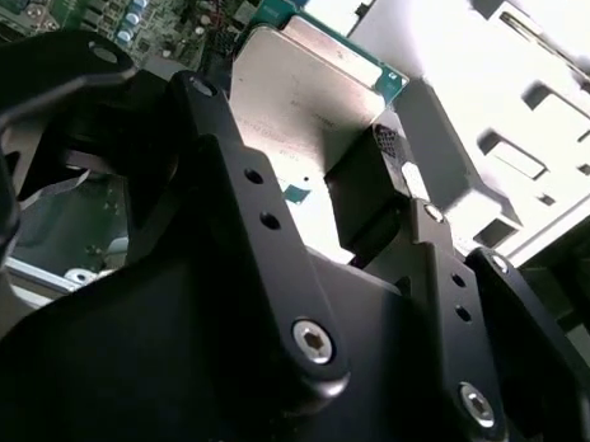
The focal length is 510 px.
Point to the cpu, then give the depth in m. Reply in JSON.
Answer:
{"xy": [310, 81], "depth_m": 0.146}

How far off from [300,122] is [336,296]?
7.1 cm

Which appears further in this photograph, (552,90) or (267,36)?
(552,90)

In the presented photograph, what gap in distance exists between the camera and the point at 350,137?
6.05 inches

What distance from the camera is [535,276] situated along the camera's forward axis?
1.743m

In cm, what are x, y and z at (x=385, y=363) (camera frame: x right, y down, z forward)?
(1.5, 2.4, 8.6)

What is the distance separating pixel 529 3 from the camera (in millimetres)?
343

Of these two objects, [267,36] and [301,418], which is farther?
[267,36]

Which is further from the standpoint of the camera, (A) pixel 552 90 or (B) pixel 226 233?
(A) pixel 552 90

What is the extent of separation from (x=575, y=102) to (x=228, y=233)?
1.318 feet

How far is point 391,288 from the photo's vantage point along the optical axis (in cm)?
10.4

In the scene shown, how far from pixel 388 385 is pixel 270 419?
0.96 inches

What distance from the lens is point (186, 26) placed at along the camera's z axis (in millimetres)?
331

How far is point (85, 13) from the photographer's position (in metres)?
0.318

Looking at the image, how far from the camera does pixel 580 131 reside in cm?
41.2

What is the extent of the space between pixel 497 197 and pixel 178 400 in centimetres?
25.8

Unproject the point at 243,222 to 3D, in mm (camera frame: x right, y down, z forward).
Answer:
(-8, 0, 79)

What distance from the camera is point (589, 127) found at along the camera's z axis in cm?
40.5
